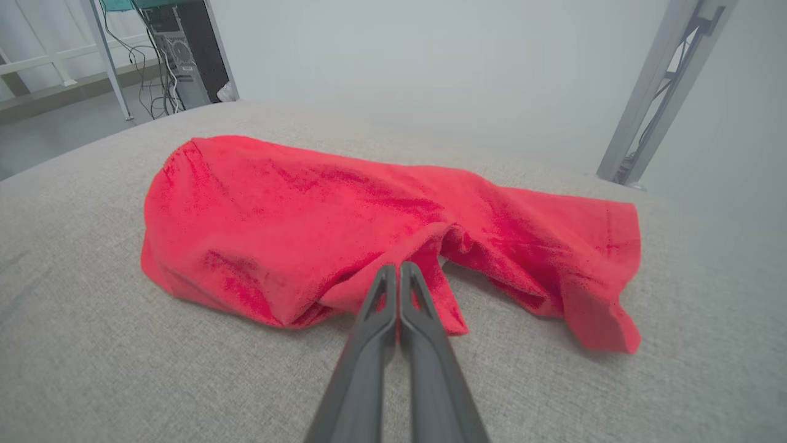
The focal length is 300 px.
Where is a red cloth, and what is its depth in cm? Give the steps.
Location: (280, 222)
Endpoints: (144, 214), (623, 286)
Size in the image = sqrt((623 - 144)^2 + (286 - 214)^2) = 484 px
Physical size: about 26.7 cm
Depth = focal length * physical size / size in the image = 300 * 26.7 / 484 = 16.5 cm
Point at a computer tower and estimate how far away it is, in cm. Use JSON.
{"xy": [179, 22], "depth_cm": 112.9}
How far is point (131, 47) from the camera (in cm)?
172.1
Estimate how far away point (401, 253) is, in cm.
12.6
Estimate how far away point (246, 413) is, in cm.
13.5
